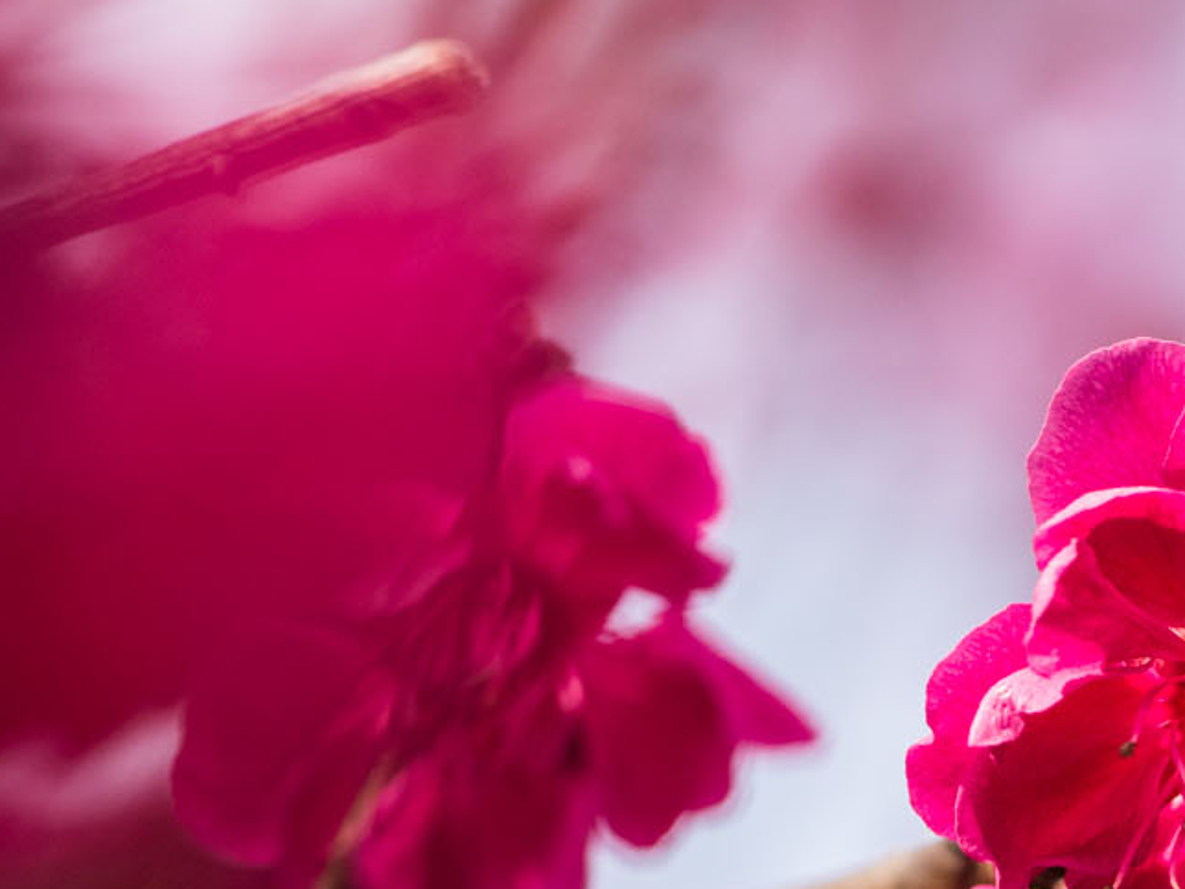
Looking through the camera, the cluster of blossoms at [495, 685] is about 13.9cm away.
